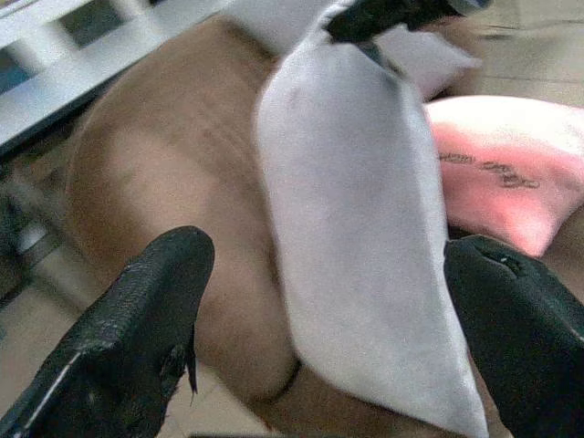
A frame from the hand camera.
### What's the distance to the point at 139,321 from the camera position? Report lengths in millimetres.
~63mm

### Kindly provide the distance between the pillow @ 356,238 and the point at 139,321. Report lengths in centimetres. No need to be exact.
~31cm

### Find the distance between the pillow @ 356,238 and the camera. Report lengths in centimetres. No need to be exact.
~36cm

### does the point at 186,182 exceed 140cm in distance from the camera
No

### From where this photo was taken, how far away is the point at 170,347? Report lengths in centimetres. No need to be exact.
~7cm

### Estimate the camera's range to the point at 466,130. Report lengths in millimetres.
~505mm

